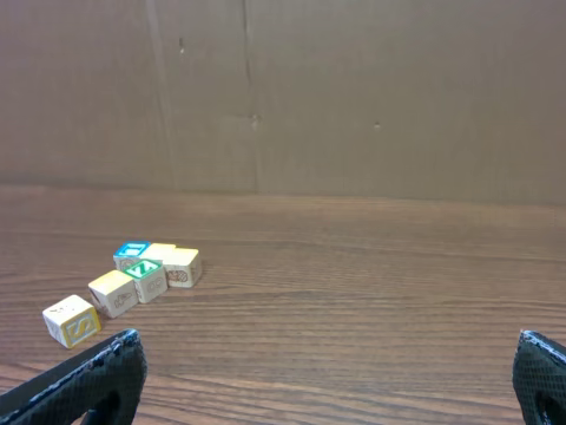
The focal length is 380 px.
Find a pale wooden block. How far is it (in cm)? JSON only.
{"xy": [145, 272], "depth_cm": 39.0}
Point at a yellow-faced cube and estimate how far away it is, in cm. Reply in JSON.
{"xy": [72, 319], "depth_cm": 32.9}
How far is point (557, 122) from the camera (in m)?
0.550
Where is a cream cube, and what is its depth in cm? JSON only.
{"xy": [111, 288], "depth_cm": 36.4}
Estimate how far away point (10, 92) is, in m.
0.625
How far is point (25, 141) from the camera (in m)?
0.661
